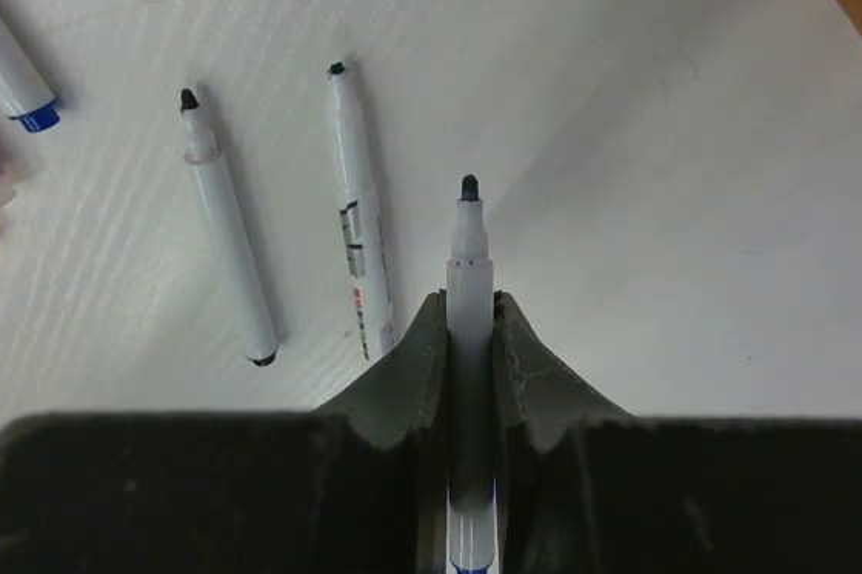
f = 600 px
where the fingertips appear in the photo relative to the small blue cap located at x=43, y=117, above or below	Below
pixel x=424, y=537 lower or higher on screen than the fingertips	Lower
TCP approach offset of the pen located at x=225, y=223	1.5 cm
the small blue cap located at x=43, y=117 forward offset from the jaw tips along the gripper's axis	1.8 cm
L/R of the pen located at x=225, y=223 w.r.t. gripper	Left
